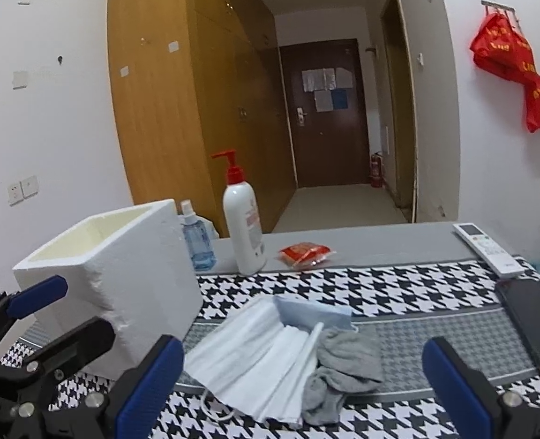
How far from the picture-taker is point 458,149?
1.10 meters

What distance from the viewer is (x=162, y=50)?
1328 mm

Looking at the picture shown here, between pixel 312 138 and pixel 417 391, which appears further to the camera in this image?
pixel 312 138

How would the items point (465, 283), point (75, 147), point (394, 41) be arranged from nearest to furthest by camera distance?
point (465, 283), point (75, 147), point (394, 41)

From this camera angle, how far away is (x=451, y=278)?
34.3 cm

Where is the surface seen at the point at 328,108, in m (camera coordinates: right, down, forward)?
(0.734, -1.497, 3.572)

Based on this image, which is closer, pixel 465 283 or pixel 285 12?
pixel 465 283

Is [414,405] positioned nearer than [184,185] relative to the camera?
Yes

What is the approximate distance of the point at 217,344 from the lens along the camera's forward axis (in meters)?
0.25

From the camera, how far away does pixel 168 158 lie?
155.3 centimetres

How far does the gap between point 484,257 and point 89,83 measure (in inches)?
73.71

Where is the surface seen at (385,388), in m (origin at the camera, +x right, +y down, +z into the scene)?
(0.102, 0.152, 0.212)

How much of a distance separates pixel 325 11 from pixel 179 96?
2986 millimetres

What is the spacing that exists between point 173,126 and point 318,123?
8.540 feet

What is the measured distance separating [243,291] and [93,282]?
0.811ft

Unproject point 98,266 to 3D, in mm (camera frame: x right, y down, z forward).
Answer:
(-152, 36, 218)

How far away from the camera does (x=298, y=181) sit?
4.01 m

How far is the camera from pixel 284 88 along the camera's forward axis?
3607 millimetres

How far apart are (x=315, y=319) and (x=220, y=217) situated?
138.3 cm

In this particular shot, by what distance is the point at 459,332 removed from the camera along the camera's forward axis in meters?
0.25

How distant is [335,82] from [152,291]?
3787mm

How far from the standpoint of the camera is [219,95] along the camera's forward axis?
1667 mm

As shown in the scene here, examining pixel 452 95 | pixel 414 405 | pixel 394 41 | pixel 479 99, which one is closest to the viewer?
pixel 414 405
